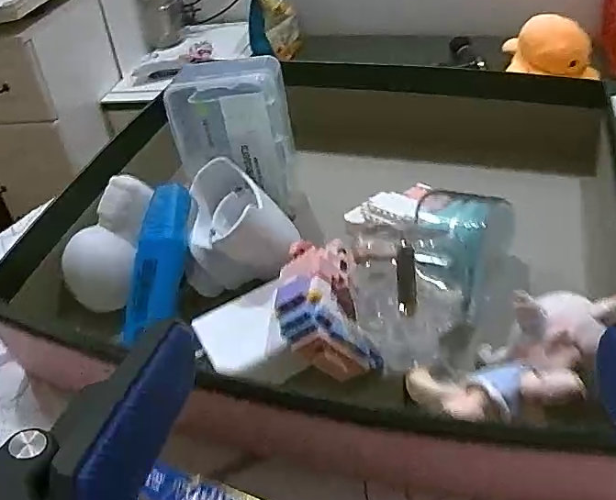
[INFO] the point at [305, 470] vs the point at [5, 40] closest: point at [305, 470]
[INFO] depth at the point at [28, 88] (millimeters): 999
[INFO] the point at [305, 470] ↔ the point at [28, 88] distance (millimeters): 1040
